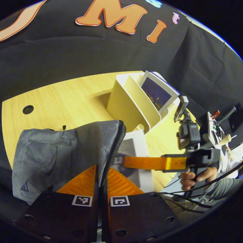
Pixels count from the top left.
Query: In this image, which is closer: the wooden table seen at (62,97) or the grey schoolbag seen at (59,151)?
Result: the grey schoolbag
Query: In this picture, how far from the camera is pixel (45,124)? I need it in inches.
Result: 13.6 inches
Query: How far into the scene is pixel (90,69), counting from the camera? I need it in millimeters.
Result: 568 millimeters
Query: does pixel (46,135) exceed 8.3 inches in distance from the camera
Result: yes
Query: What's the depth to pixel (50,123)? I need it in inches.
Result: 14.1 inches
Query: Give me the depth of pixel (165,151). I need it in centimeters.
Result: 50.3 centimeters
